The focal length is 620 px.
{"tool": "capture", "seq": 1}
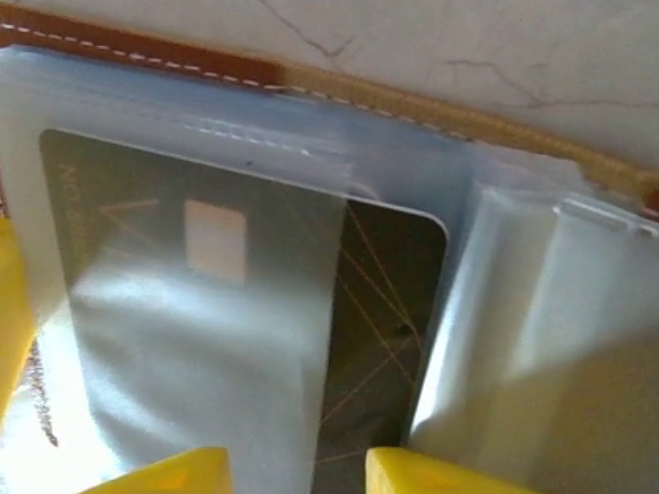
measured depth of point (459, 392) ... 76 mm
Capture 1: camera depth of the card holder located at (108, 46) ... 87 mm
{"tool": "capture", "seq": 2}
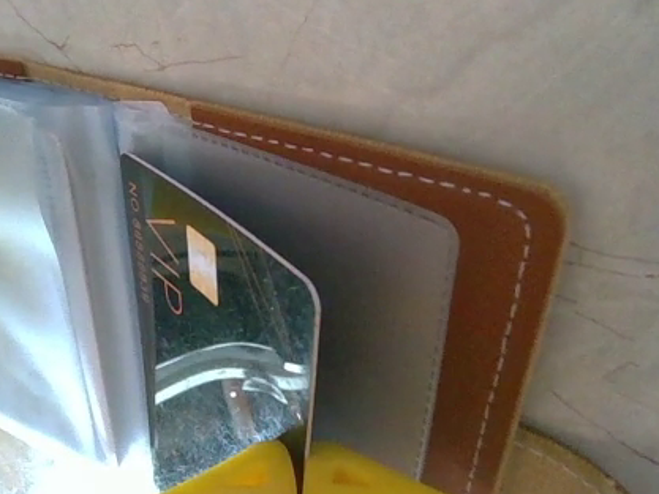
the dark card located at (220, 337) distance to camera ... 102 mm
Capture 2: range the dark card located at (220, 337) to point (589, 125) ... 63 mm
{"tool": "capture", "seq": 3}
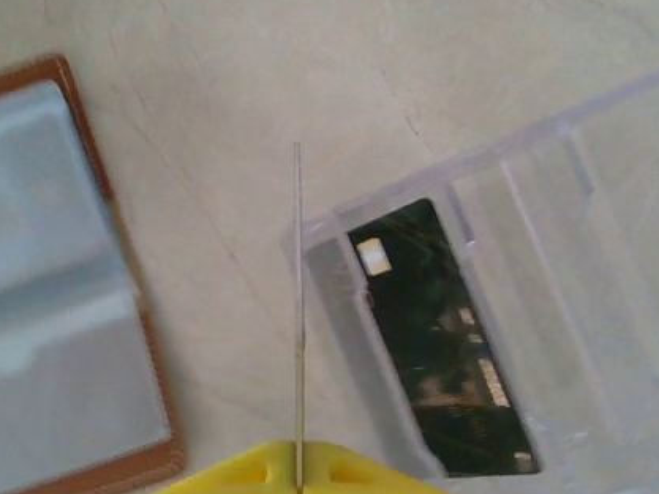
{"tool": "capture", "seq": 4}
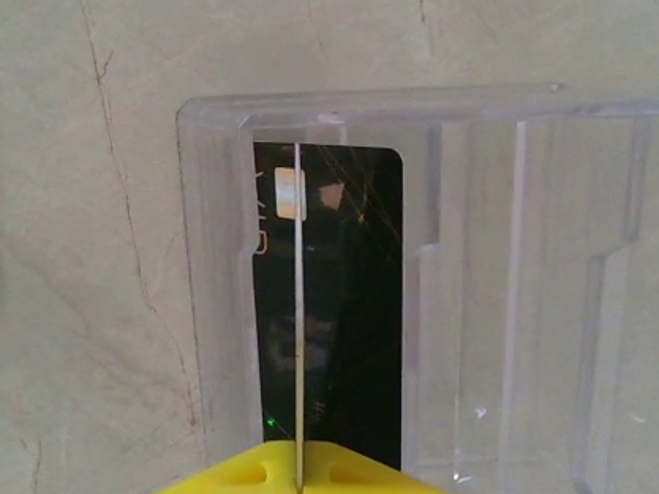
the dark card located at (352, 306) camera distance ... 132 mm
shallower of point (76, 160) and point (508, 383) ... point (76, 160)
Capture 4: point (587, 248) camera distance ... 171 mm
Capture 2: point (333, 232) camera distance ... 95 mm
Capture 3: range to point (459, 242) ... 226 mm
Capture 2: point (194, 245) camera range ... 101 mm
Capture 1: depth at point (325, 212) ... 71 mm
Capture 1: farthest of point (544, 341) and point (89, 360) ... point (89, 360)
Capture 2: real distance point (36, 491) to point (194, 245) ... 166 mm
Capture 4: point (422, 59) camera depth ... 154 mm
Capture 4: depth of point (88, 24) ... 144 mm
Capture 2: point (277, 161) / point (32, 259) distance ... 61 mm
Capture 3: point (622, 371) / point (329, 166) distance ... 127 mm
